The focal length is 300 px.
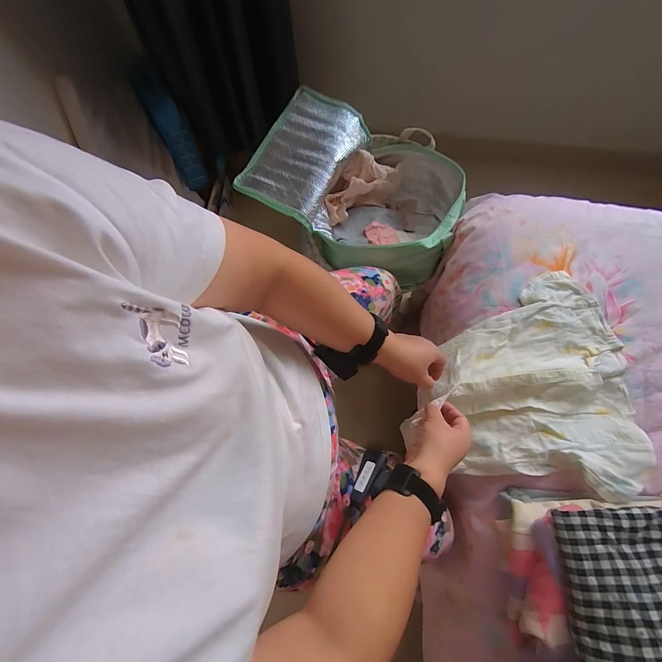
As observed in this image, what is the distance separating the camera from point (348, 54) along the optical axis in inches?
39.15

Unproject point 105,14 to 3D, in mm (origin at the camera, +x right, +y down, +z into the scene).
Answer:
(-576, -809, 765)

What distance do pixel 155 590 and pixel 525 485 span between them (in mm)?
542

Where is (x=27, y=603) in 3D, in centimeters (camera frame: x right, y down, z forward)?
(-12.0, 10.8, 11.8)

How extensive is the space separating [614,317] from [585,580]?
1.448 ft

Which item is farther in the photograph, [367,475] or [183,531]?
[367,475]

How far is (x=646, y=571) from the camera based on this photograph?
35.0 centimetres

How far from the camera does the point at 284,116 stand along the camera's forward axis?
0.731 m

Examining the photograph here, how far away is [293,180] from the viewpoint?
68.9 centimetres

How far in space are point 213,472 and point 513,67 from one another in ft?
4.521

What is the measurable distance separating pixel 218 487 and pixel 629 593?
47.7 cm

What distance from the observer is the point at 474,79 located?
1.019m

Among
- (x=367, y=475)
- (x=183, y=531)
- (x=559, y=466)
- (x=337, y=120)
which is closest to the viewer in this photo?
(x=183, y=531)

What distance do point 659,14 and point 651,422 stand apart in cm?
105.4

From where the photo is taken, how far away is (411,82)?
1063mm

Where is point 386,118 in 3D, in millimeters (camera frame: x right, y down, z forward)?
(223, -861, 1210)

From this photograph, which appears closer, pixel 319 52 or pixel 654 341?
pixel 654 341

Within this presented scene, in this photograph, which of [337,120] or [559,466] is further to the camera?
[337,120]

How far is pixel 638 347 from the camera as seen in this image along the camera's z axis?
54.6cm

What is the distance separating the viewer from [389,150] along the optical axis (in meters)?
0.789

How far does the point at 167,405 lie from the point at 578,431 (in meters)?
0.603

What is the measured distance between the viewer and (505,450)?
0.491m

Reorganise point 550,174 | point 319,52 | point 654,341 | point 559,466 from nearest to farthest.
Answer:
1. point 559,466
2. point 654,341
3. point 319,52
4. point 550,174
